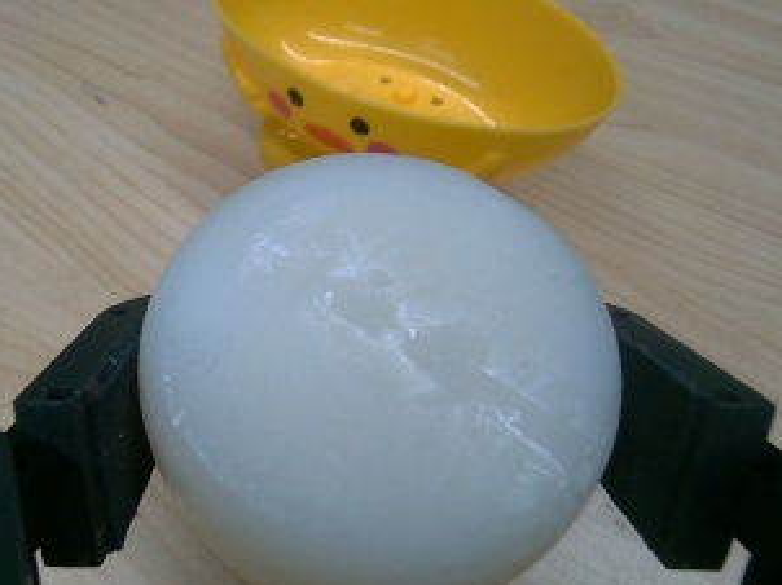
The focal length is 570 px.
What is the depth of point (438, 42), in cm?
20.2
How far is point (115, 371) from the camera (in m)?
0.075
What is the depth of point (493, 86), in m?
0.190
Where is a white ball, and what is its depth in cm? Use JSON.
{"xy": [381, 368], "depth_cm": 6.7}
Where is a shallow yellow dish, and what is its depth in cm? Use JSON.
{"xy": [462, 84], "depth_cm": 19.9}
